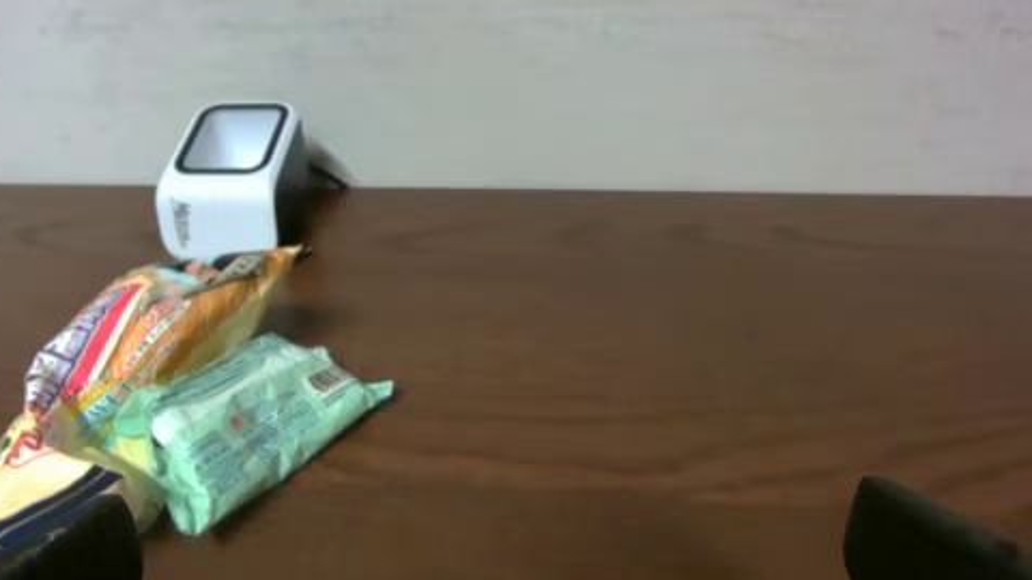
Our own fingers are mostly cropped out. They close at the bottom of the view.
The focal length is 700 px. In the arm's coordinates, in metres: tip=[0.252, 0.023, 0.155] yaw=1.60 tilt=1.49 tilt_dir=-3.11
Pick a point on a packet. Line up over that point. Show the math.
Packet: at (241, 417)
Going straight down, the gripper lands: below the picture
Error right in the picture ≈ -0.111 m
Error up in the picture ≈ 0.180 m
Picture right, in the arm's axes = (cos(yaw), sin(yaw)) = (cos(1.60), sin(1.60)) = (-0.029, 1.000)
Picture up, in the arm's axes = (-sin(yaw), cos(yaw)) = (-1.000, -0.029)
Move = error right × picture right + error up × picture up = -0.111 × (-0.029, 1.000) + 0.180 × (-1.000, -0.029) = (-0.177, -0.116) m
New position = tip + move = (0.252, 0.023) + (-0.177, -0.116) = (0.075, -0.093) m
Distance to move = √((-0.177)² + (-0.116)²) = 0.212 m
Lined up before moving (within 0.02 m)? 0.212 ≥ 0.02, so no
